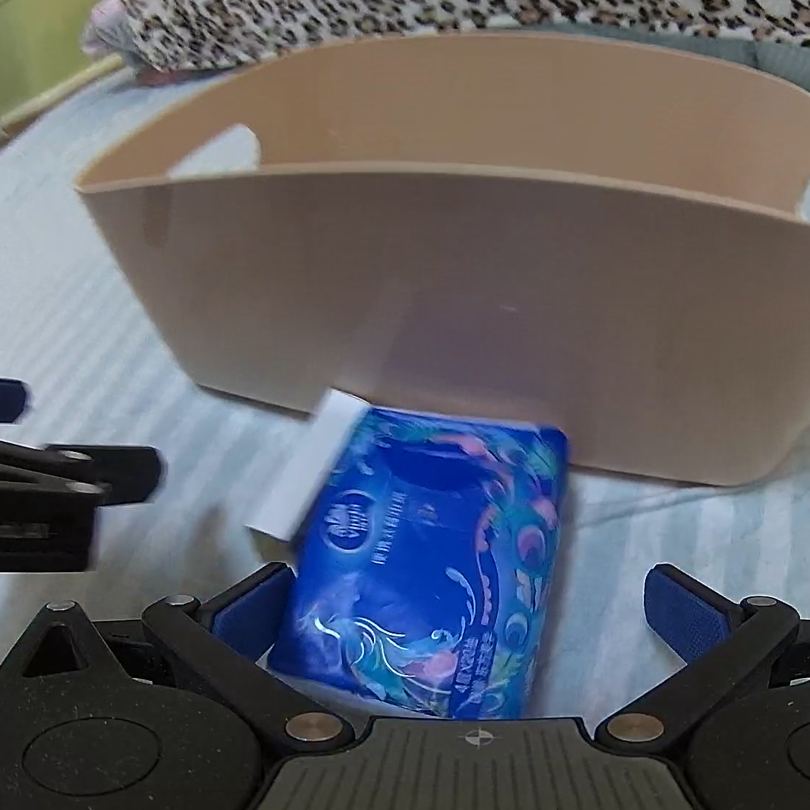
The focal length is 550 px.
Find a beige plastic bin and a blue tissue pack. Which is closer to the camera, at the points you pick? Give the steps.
Beige plastic bin: pixel (503, 225), depth ≈ 11.6 cm
Blue tissue pack: pixel (430, 542), depth ≈ 14.4 cm
Compare the depths: 11.6 < 14.4
Closer to the camera: beige plastic bin
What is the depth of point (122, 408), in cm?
22.8
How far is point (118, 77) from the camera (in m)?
0.775
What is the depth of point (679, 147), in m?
0.253
